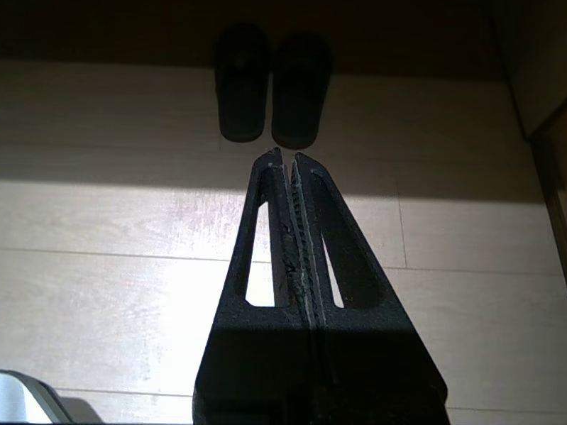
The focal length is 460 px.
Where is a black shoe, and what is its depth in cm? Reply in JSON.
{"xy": [243, 48], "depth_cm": 85.0}
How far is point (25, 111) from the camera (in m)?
0.841
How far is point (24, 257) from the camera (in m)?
0.717
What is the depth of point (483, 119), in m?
0.847
